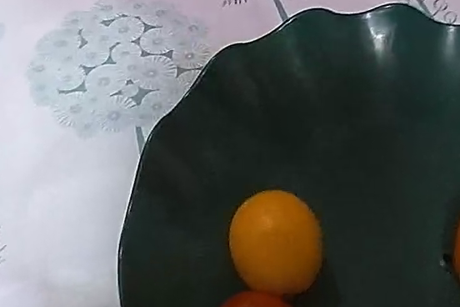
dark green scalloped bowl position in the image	(364, 62)
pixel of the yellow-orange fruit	(274, 239)
